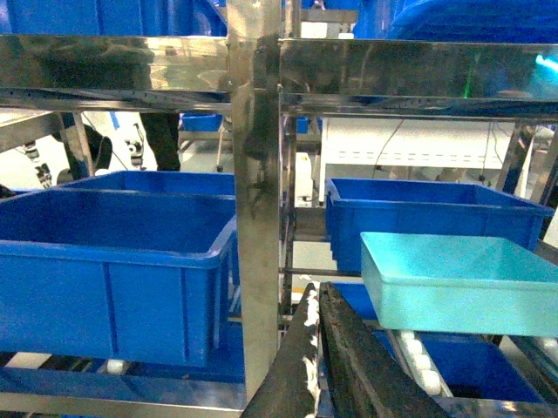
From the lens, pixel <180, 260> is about 42.2cm away.
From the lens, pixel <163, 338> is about 47.1cm away.
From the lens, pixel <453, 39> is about 28.4cm away.
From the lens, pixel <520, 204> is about 85.8cm away.
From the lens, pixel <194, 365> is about 48.5cm away.
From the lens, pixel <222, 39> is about 24.4cm away.
